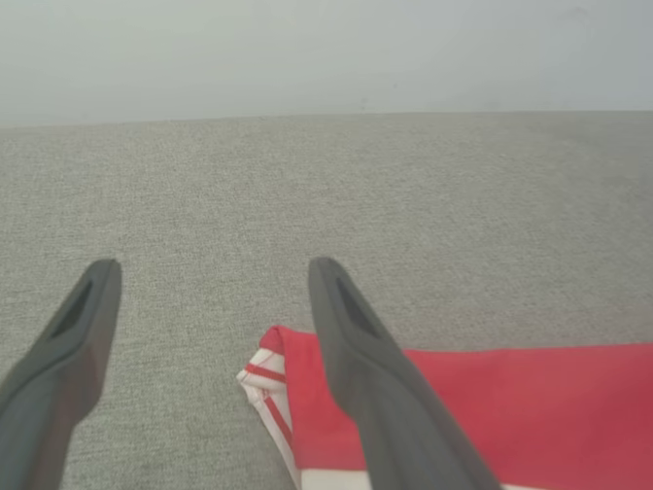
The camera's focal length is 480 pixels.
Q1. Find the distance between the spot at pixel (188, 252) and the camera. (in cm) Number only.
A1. 26.8

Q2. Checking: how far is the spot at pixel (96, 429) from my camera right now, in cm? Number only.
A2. 18.2

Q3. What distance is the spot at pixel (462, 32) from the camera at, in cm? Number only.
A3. 64.7

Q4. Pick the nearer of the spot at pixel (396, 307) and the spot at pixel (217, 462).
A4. spot at pixel (217, 462)

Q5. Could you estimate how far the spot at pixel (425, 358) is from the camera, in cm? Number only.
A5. 23.4

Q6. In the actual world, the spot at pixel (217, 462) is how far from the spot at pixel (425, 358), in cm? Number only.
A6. 10.6

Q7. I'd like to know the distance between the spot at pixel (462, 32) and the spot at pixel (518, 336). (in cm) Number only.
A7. 50.6

